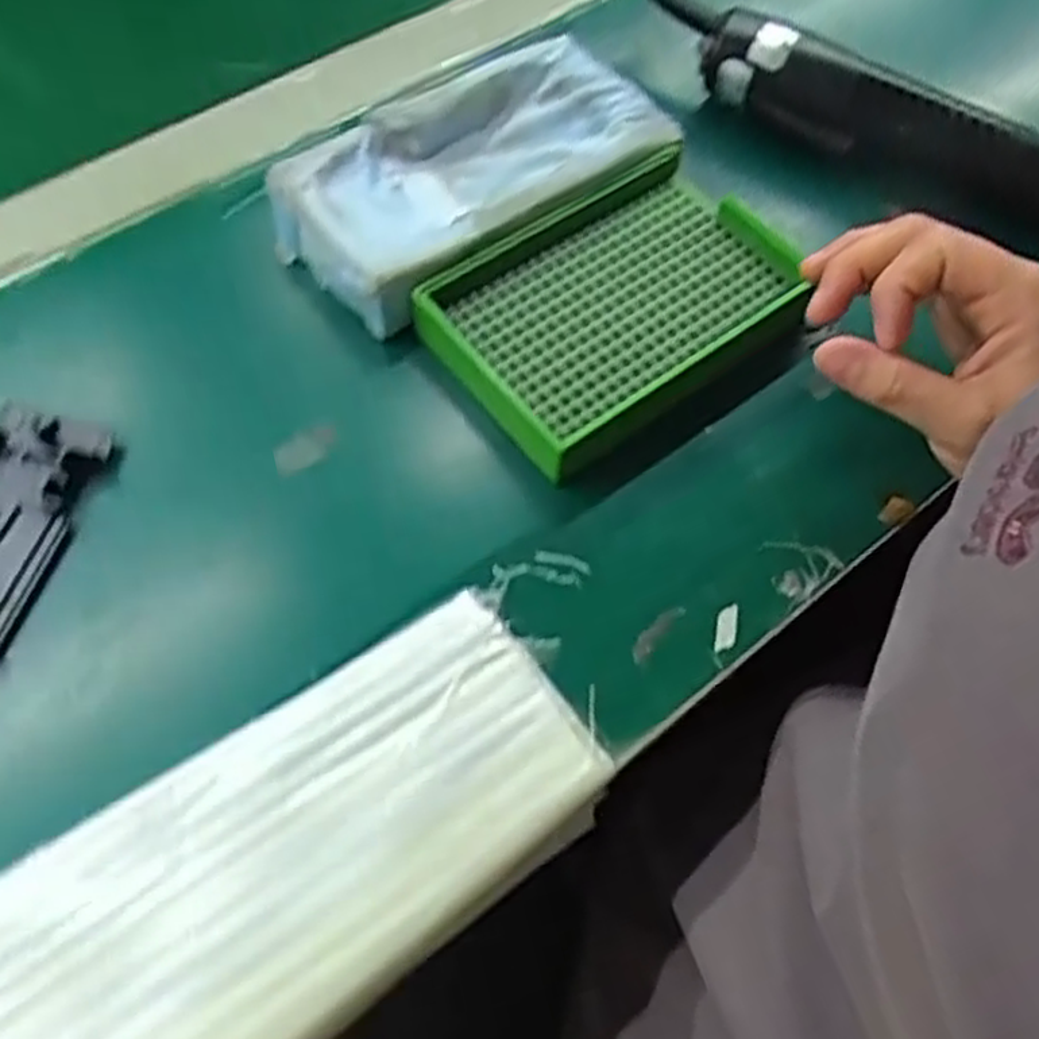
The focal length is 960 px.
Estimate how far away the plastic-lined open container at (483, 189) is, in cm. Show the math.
Opposite edges: (310, 274), (612, 68)
Actual span ≈ 15.3 cm
Span in the image = √((612 - 310)² + (274 - 68)²) = 366 px
Depth = focal length · actual span / span in the image = 960 · 15.3 / 366 = 40.1 cm
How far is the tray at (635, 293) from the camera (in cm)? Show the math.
Opposite edges: (474, 399), (751, 212)
Actual span ≈ 13.2 cm
Span in the image = √((751 - 474)² + (399 - 212)²) = 334 px
Depth = focal length · actual span / span in the image = 960 · 13.2 / 334 = 37.9 cm
